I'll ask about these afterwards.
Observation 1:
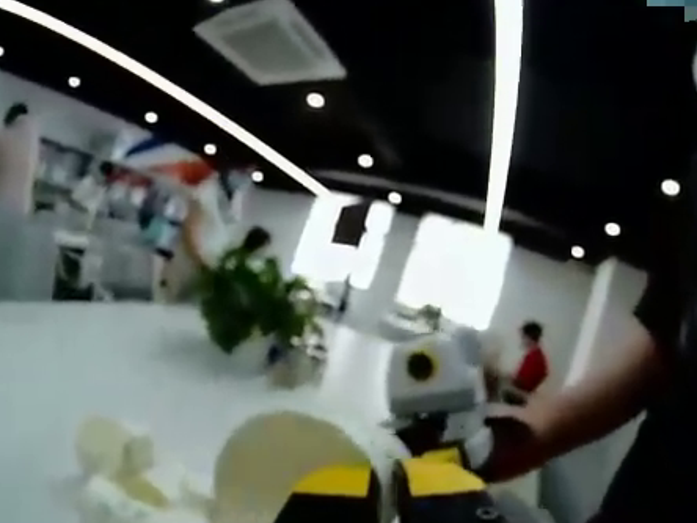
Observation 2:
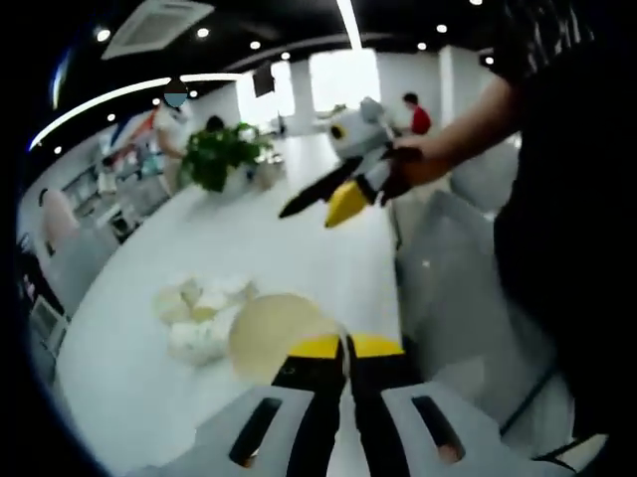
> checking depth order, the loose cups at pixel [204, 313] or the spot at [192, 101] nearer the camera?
The loose cups at pixel [204, 313], I think.
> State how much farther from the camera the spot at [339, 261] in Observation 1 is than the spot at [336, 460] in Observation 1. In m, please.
By about 5.42 metres.
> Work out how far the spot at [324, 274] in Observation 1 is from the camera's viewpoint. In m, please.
5.51 metres, roughly.
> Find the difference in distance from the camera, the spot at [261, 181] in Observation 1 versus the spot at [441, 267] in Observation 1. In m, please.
Estimated 1.14 metres.
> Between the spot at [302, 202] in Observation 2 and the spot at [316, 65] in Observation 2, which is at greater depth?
The spot at [316, 65] in Observation 2, I'd say.
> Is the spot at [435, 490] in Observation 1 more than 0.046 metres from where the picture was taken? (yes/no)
yes
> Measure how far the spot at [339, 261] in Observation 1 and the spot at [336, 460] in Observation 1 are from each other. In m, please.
I'd say 5.43 metres.
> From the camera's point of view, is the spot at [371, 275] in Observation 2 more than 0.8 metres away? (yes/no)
no
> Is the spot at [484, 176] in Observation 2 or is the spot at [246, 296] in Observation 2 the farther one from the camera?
The spot at [484, 176] in Observation 2 is the more distant one.
